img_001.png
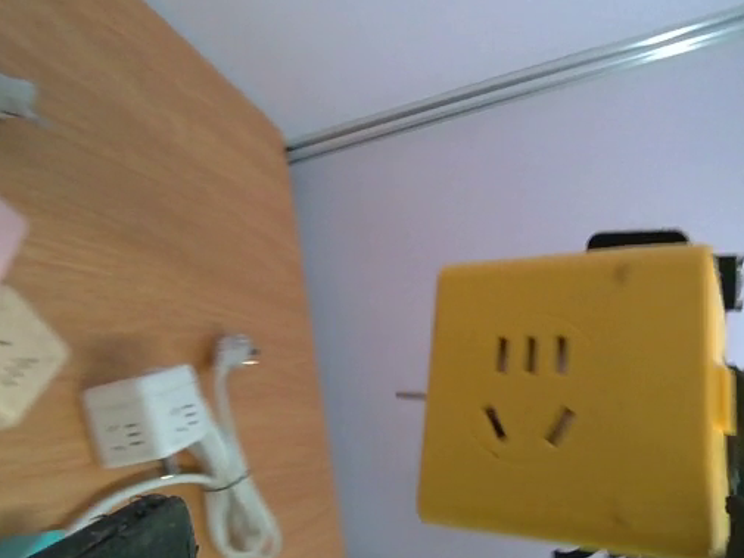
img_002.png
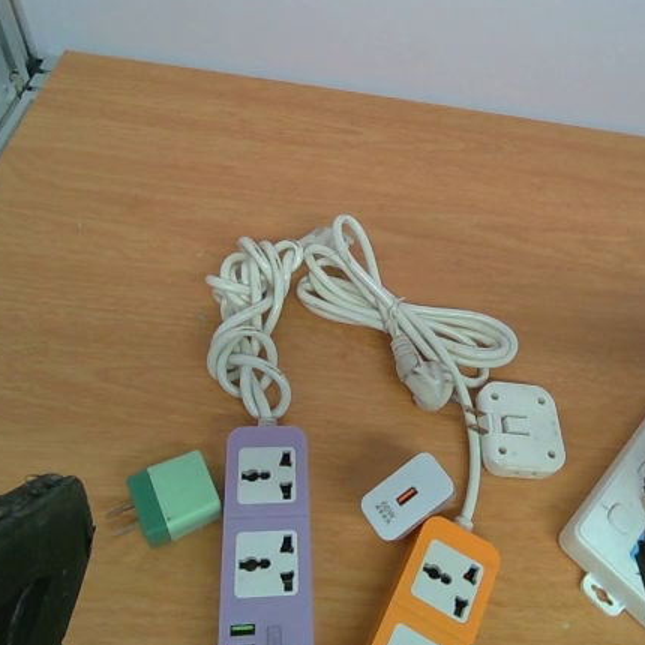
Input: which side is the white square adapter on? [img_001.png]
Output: left
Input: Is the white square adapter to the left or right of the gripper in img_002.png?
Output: right
